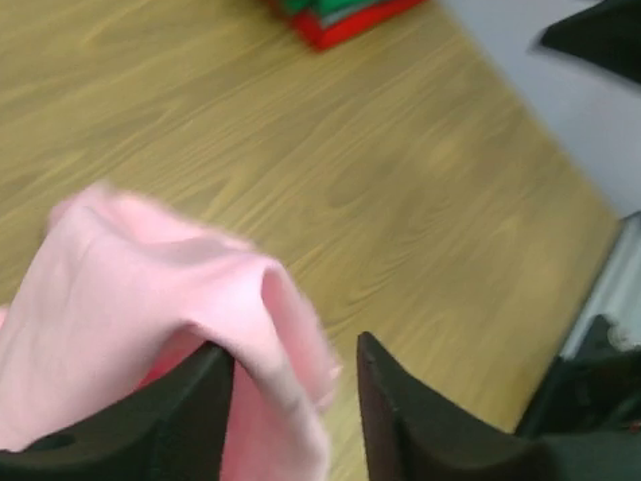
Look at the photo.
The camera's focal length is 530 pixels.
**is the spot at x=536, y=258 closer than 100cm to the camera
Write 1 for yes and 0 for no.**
1

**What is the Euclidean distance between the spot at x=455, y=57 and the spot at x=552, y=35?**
38.3cm

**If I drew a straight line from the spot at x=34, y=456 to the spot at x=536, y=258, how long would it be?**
58.0cm

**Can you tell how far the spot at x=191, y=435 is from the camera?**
9.5cm

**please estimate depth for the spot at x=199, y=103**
43.7cm

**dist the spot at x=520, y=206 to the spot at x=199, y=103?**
36.8cm

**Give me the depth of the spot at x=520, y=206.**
59.7cm

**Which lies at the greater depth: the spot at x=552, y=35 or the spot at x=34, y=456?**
the spot at x=552, y=35

